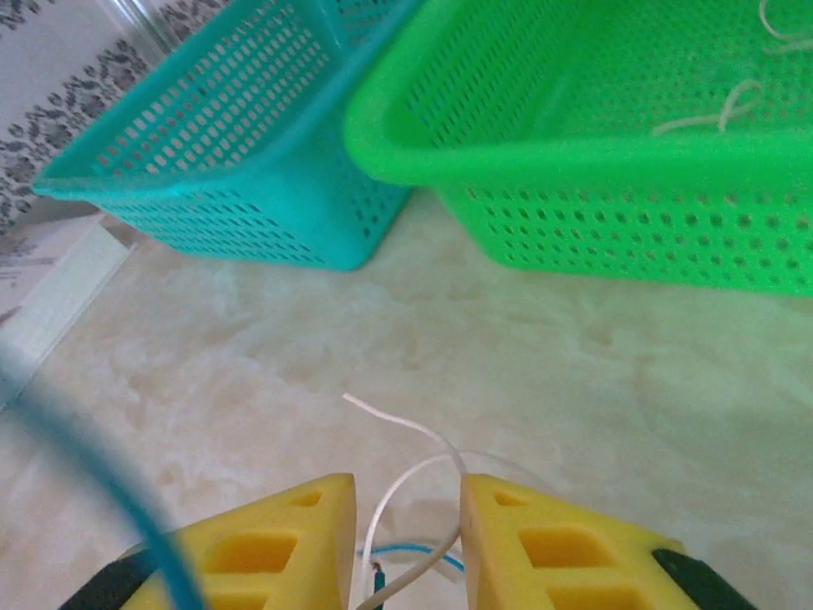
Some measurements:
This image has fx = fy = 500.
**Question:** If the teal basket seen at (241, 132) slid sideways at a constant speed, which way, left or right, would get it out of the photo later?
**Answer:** right

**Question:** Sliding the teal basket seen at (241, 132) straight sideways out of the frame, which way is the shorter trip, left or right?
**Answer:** left

